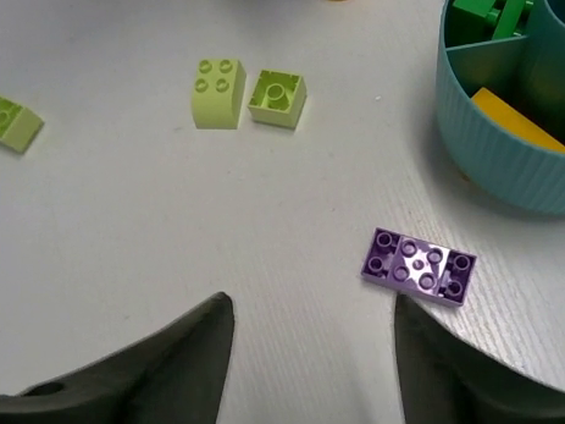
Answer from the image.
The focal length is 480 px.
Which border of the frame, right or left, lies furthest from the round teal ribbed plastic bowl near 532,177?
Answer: left
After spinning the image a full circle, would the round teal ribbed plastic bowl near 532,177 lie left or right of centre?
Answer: right
